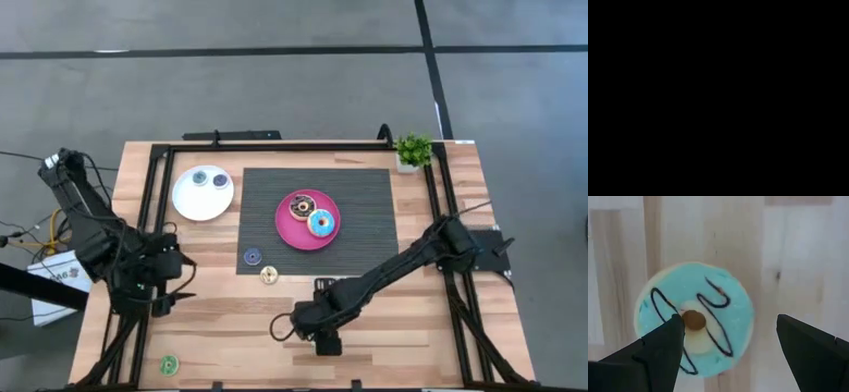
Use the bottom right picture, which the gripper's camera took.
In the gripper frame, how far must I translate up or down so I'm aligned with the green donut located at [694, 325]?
Down: 0.9 cm.
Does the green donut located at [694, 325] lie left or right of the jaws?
Left.
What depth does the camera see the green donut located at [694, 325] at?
12.2 cm.
